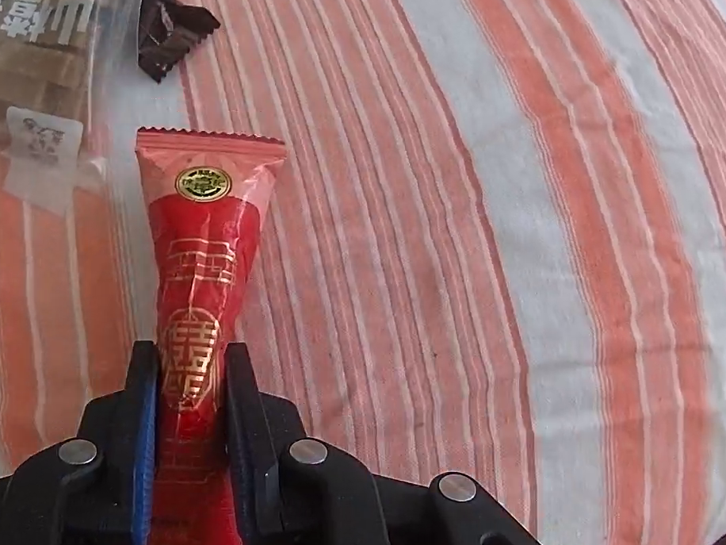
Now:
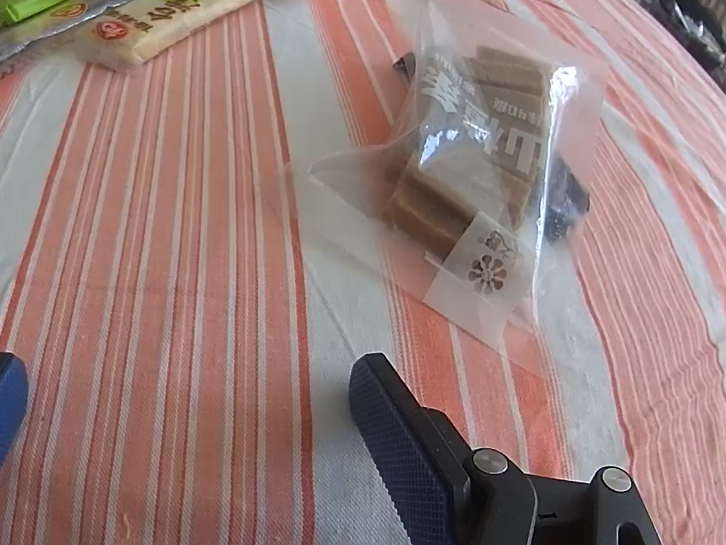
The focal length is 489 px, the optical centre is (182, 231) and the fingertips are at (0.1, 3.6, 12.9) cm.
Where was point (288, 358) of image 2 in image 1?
out of view
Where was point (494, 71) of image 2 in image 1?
out of view
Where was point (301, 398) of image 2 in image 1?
out of view
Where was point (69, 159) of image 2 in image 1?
out of view
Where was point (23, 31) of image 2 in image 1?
out of view
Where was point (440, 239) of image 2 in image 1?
[3, 135]
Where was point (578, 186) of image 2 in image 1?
[187, 10]
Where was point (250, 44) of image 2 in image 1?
out of view
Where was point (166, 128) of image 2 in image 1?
out of view
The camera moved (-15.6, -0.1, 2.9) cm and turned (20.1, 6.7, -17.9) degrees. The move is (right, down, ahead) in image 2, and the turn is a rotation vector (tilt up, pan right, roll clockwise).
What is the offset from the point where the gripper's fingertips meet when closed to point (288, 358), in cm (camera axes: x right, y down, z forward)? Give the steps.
Same point in image 1: out of view, so can't triangulate
Estimated depth ~ 12.3 cm
Right of the camera ~ 2.8 cm
Down from the camera ~ 3.3 cm
From the fingertips = (right, down, depth) - fingertips = (2.8, 3.3, 12.3) - (0.1, 3.6, 12.9) = (2.7, -0.3, -0.6) cm
Between the fingers? maybe
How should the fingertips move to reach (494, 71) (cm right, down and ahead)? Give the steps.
Same point in image 1: out of view, so can't triangulate
Estimated depth ~ 14.8 cm
Right of the camera ~ 11.6 cm
Down from the camera ~ -6.0 cm
From the fingertips = (right, down, depth) - fingertips = (11.6, -6.0, 14.8) - (0.1, 3.6, 12.9) = (11.5, -9.6, 1.9) cm
Between the fingers? no
